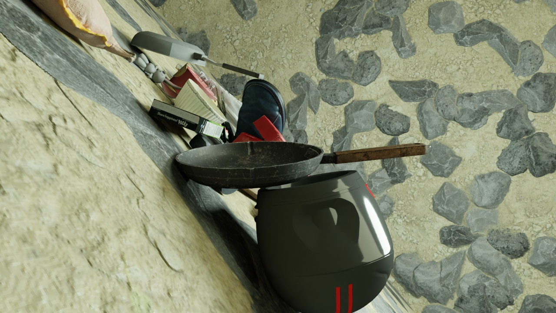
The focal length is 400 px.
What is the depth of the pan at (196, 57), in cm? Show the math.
Edges: (133, 36), (263, 75)
True span ≈ 31.4 cm
Span in the image = √((263 − 133)² + (75 − 36)²) = 136 px
Distance = focal length × true span ÷ span in the image = 400 × 31.4 ÷ 136 = 92.4 cm
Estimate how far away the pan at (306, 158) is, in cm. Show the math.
Edges: (176, 166), (425, 154)
True span ≈ 35.0 cm
Span in the image = √((425 − 176)² + (166 − 154)²) = 249 px
Distance = focal length × true span ÷ span in the image = 400 × 35.0 ÷ 249 = 56.2 cm
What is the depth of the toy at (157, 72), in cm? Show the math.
Edges: (137, 57), (177, 93)
True span ≈ 11.5 cm
Span in the image = √((177 − 137)² + (93 − 57)²) = 54 px
Distance = focal length × true span ÷ span in the image = 400 × 11.5 ÷ 54 = 85.2 cm
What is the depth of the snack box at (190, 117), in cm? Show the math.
Edges: (151, 106), (222, 134)
True span ≈ 13.1 cm
Span in the image = √((222 − 151)² + (134 − 106)²) = 76 px
Distance = focal length × true span ÷ span in the image = 400 × 13.1 ÷ 76 = 68.9 cm
